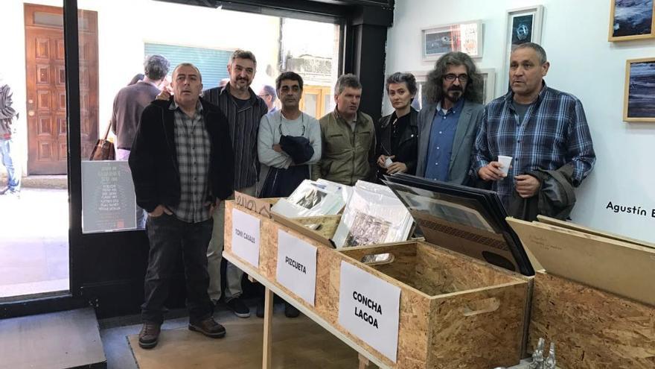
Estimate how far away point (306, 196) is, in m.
2.049
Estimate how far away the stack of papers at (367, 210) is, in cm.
181.7
